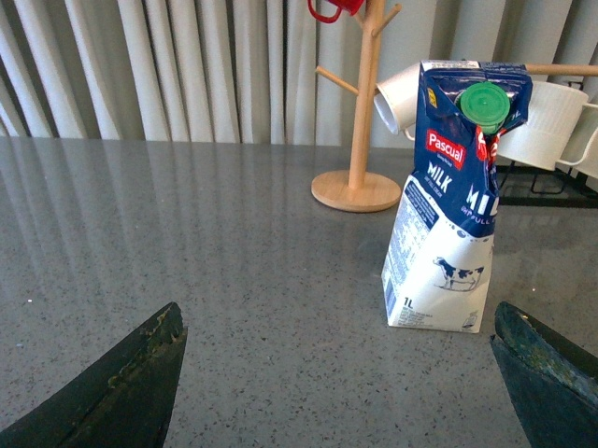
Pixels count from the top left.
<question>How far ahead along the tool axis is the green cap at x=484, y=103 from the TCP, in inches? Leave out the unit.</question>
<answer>6.4</answer>
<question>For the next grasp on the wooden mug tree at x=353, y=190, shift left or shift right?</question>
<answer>right</answer>
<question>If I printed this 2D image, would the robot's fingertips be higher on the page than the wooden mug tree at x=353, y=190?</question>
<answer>no</answer>
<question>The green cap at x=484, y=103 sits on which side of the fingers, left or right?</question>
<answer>right</answer>
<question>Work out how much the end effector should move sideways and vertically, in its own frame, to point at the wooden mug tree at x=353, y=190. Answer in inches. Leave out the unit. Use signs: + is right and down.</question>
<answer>2.7, 5.7</answer>
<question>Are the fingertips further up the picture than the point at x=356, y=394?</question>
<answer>yes</answer>
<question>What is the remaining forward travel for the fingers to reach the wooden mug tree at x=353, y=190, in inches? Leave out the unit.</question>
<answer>15.8</answer>
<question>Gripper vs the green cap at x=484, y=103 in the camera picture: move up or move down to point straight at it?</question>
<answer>up</answer>
